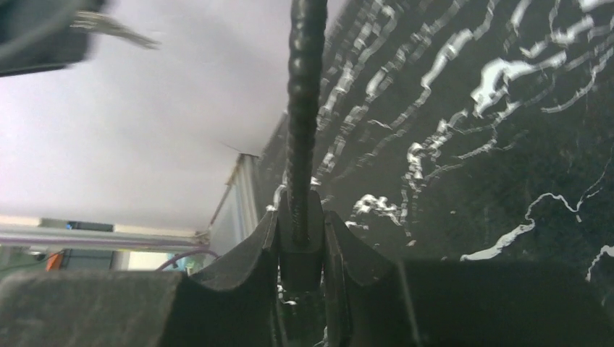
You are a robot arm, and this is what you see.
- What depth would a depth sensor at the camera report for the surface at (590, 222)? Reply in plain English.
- Looks like 16 cm.
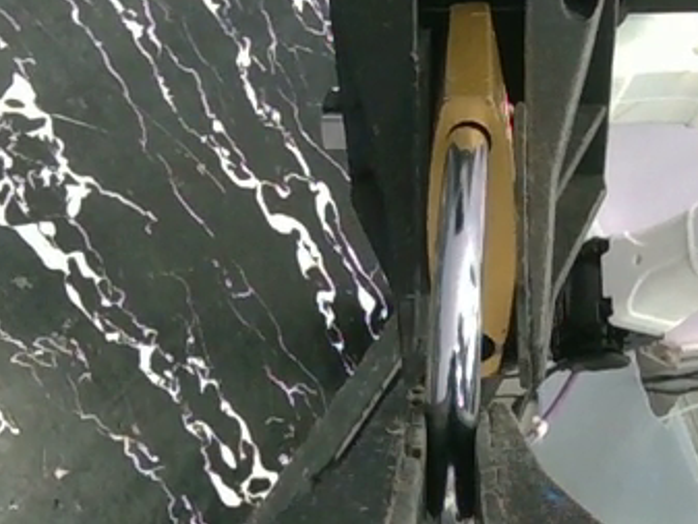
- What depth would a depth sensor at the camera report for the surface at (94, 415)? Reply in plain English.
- Looks like 44 cm.
